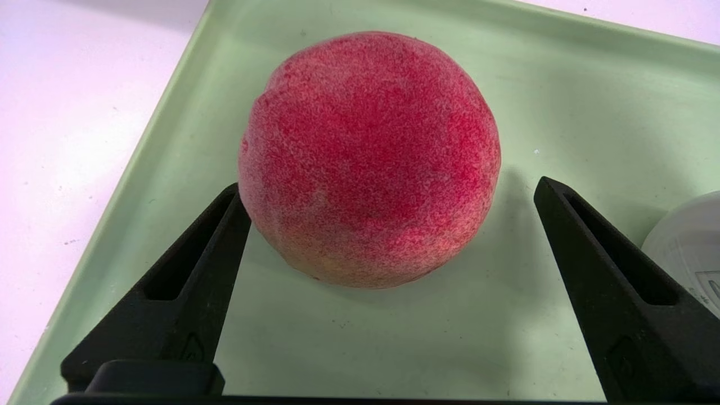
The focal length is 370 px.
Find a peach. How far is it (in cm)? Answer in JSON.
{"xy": [368, 157], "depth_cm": 7.4}
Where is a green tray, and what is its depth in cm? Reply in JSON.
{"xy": [563, 84], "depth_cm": 15.1}
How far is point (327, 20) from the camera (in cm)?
16.6
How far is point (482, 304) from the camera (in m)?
0.132
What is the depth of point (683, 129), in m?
0.143
